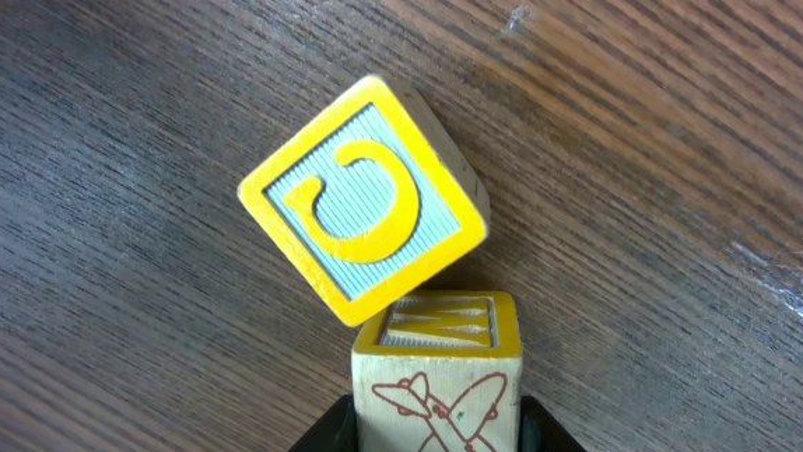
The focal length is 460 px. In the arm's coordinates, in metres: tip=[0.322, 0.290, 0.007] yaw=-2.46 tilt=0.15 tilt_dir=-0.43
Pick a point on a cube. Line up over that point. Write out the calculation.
Cube: at (435, 363)
Spot straight below the gripper: (438, 417)
Offset right in the picture: about 0.001 m
Offset up in the picture: about 0.020 m
Picture right, in the arm's axes = (cos(yaw), sin(yaw)) = (cos(-2.46), sin(-2.46)) = (-0.777, -0.630)
Picture up, in the arm's axes = (-sin(yaw), cos(yaw)) = (0.630, -0.777)
Move = offset right * picture right + offset up * picture up = 0.001 * (-0.777, -0.630) + 0.020 * (0.630, -0.777) = (0.012, -0.016) m
Target = tip + move = (0.322, 0.290) + (0.012, -0.016) = (0.334, 0.274) m
Length of the move = sqrt(0.012^2 + (-0.016)^2) = 0.02000 m
Lined up before moving (within 0.02 m)? 0.02000 >= 0.02, so no
